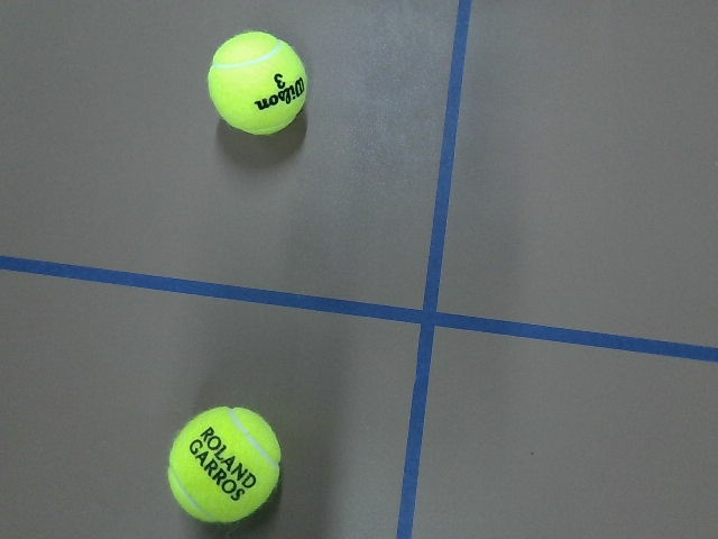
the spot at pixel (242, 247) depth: 389 millimetres.
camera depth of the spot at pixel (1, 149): 404 millimetres.
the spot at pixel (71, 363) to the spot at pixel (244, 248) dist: 150 millimetres.
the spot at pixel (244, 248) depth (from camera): 389 millimetres.
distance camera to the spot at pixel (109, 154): 403 millimetres.
